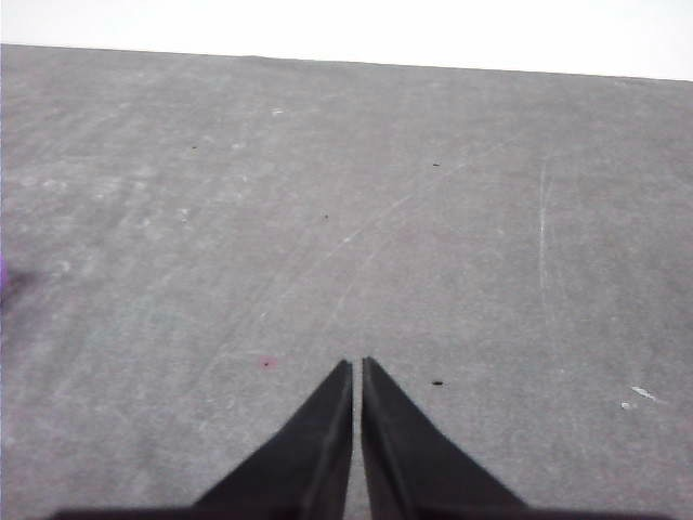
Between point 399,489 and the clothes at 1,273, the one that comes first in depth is point 399,489.
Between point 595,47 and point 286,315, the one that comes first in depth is point 286,315.
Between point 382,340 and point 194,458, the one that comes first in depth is point 194,458.
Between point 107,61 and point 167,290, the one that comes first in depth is point 167,290.
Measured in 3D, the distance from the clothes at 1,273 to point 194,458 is 0.165m.
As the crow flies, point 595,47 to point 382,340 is 0.559m.
